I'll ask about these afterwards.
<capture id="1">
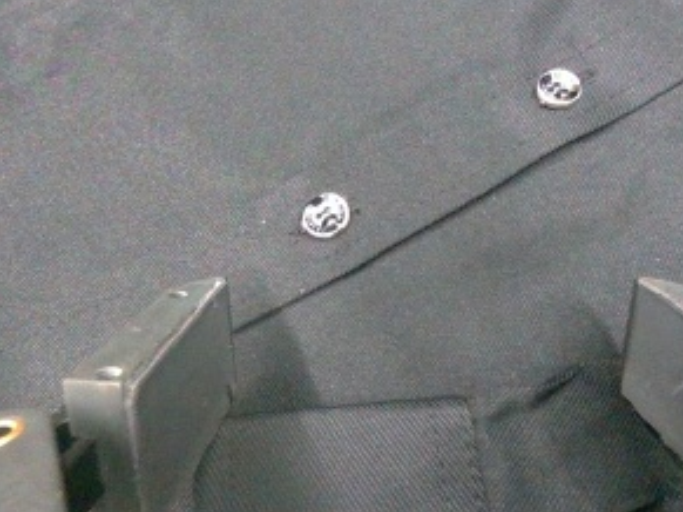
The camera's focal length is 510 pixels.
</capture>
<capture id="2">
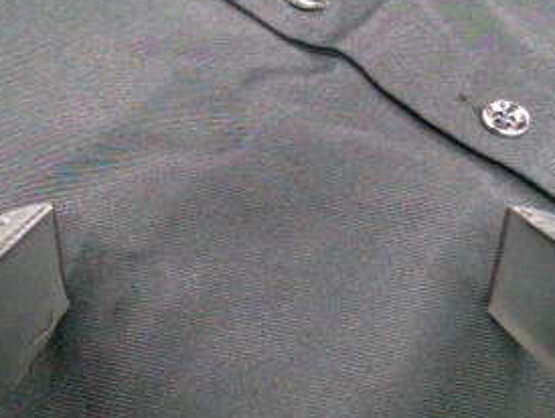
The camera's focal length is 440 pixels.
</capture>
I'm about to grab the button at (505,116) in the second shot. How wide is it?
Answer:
0.012 m
